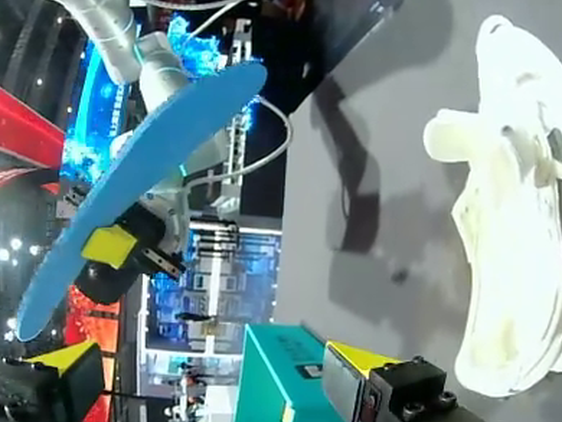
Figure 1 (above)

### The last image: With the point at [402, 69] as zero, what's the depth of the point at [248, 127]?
2015 mm.

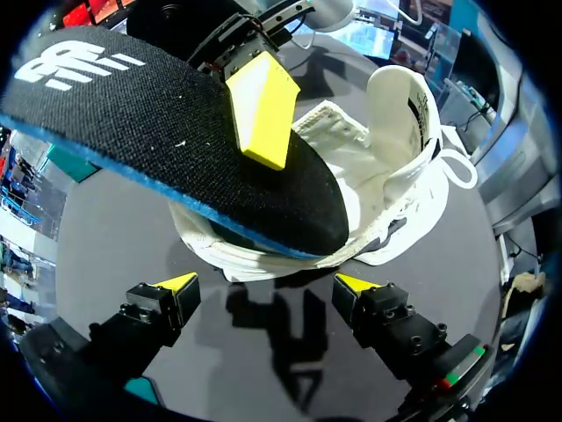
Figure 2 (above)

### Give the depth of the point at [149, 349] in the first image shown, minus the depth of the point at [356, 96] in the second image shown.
4669 mm.

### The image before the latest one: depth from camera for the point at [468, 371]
145 mm.

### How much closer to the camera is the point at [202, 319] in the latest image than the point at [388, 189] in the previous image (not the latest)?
292 mm.

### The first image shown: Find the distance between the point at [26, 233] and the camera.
3921 mm.

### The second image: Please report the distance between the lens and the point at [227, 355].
147 mm.

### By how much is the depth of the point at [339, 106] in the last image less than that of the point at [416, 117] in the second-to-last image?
108 mm.

